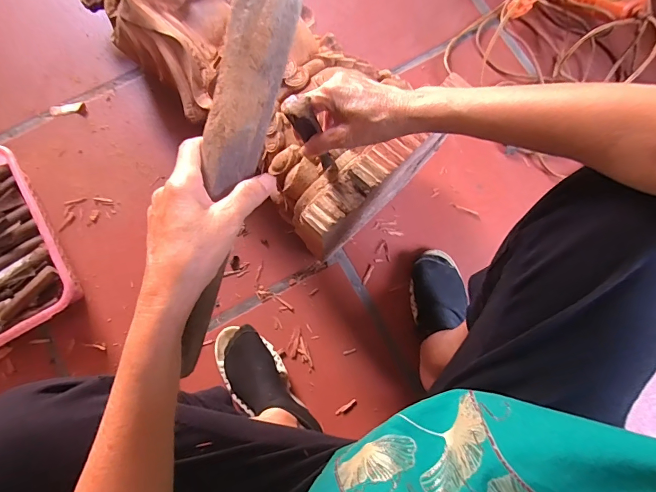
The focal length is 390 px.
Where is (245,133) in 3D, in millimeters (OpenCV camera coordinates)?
(-66, -89, 306)

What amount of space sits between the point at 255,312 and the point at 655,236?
53.9 centimetres

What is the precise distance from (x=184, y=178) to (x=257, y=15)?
0.139 metres

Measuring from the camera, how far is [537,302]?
0.351m

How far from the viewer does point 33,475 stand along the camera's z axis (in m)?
0.278

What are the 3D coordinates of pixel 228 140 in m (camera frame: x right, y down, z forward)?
(-0.080, -0.083, 0.305)

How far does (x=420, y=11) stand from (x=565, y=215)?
65.9cm

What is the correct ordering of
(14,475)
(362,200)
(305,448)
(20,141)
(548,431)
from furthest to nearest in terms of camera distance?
(20,141) → (362,200) → (305,448) → (14,475) → (548,431)

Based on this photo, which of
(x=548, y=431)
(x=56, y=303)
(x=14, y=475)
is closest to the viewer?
(x=548, y=431)

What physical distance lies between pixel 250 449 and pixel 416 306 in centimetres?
37.5

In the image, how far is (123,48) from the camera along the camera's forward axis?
66.1 cm

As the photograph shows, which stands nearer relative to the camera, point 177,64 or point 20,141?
point 177,64

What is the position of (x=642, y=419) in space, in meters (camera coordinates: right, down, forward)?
(0.538, 0.298, 0.699)

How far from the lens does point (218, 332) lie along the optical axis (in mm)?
677

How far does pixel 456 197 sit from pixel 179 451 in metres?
0.600

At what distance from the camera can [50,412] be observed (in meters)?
0.295

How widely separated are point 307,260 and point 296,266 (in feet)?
0.074

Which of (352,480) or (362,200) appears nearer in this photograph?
(352,480)

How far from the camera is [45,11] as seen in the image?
2.518ft

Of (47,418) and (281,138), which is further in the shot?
(281,138)

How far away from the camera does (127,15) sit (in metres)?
0.615

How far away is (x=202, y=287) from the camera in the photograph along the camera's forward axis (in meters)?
0.282

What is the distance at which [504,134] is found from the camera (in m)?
0.328
